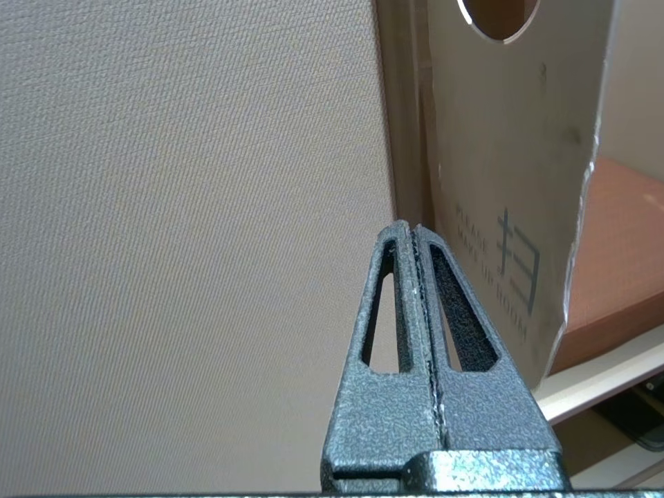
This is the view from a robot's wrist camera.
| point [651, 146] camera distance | 87.4 cm. |
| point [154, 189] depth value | 18.8 cm. |
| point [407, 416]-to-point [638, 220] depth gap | 69.5 cm. |
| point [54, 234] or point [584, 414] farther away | Point [584, 414]. |
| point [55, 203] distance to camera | 17.8 cm. |
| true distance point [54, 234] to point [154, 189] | 4.1 cm. |
